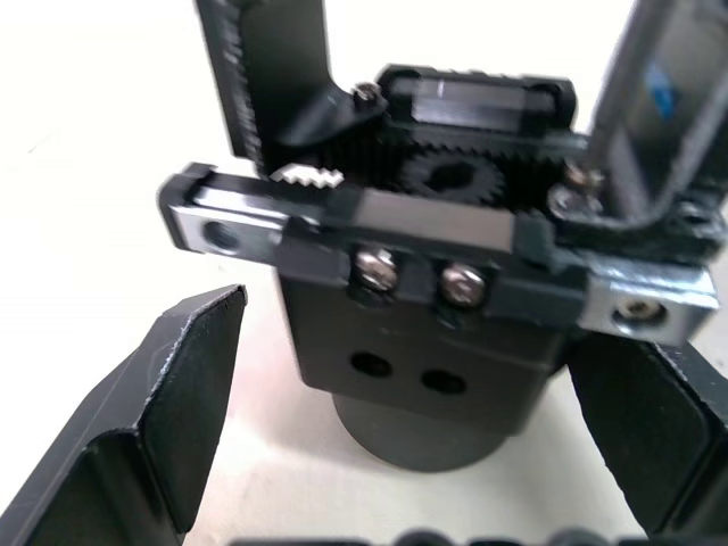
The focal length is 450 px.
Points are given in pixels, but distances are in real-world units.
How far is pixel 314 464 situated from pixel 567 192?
0.247 ft

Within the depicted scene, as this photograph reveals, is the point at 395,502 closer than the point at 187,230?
No

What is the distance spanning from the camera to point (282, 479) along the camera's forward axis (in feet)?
0.314

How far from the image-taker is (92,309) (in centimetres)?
13.0

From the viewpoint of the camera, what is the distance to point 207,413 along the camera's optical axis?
78mm

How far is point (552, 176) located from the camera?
0.073m

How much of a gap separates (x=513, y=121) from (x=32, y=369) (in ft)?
0.428

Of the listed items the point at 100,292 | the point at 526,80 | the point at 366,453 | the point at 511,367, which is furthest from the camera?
the point at 100,292

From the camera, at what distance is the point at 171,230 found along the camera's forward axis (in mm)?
68

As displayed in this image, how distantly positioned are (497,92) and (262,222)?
4.7 cm

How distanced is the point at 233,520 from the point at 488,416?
59mm

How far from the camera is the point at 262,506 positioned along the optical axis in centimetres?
9.2

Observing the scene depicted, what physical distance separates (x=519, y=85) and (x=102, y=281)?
12.9 cm

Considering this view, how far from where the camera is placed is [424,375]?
6.3 centimetres

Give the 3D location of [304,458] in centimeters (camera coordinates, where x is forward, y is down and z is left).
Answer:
(9.9, 4.2, 1.3)

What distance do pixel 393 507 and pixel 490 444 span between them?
0.024 meters

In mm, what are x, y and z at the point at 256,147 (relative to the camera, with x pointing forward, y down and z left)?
(65, -18, 15)

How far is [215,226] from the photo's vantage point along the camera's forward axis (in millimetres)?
66

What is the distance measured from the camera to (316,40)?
0.071 m

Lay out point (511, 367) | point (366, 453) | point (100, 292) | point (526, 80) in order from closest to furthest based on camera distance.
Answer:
point (511, 367)
point (526, 80)
point (366, 453)
point (100, 292)

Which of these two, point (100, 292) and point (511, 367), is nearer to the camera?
point (511, 367)

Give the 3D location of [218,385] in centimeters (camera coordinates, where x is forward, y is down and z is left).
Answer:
(8.5, 2.2, 2.7)

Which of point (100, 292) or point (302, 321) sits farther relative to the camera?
point (100, 292)
